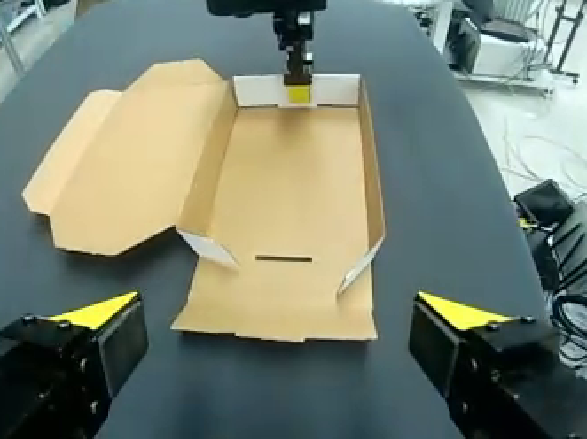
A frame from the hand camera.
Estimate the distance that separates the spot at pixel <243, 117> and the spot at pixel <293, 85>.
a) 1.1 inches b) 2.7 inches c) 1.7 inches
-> b
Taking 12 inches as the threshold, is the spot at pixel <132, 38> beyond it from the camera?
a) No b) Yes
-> b
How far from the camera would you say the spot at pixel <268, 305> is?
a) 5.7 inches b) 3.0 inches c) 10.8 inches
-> c
